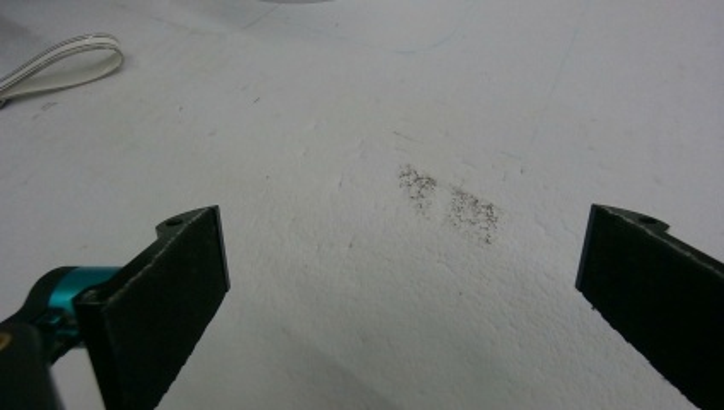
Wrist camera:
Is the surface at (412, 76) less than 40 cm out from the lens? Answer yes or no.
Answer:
Yes
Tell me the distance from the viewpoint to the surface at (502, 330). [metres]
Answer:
0.138 m
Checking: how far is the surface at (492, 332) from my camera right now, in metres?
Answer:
0.137 m
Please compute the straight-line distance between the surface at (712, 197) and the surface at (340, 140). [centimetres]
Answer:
17.3 cm
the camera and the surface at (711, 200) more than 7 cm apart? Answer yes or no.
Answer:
Yes
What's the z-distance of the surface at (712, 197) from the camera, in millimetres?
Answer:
165 mm
